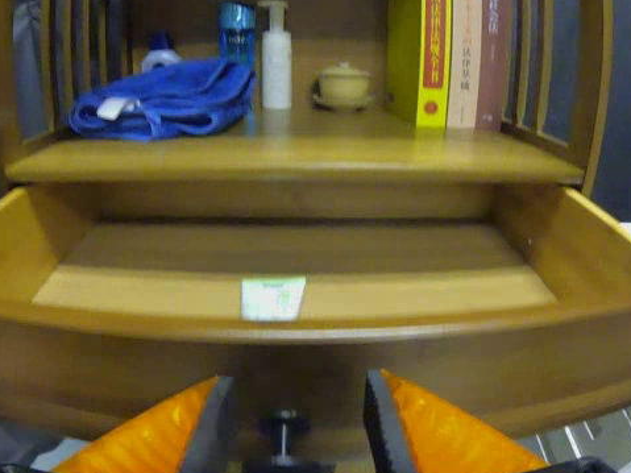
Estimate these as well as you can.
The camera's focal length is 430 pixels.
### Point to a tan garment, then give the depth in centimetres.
I'd need a view that shows the tan garment, and this one doesn't.

### How much distance lies between the spot at pixel (484, 79) and the spot at pixel (219, 293), point to point? Round it. Tell me briefly.
45cm or so.

### how far apart the white pump bottle near (275, 55) and the spot at pixel (561, 456)
Round it. Tell me briefly.
Around 82cm.

### How far into the scene is the spot at pixel (148, 8), counting from the camera? Round it. Tell me briefly.
Around 60cm.

### Kindly provide the distance between the spot at pixel (626, 431) and the crumpled blue cloth near (167, 100). Round it. Answer in a sentence.
They're about 71cm apart.

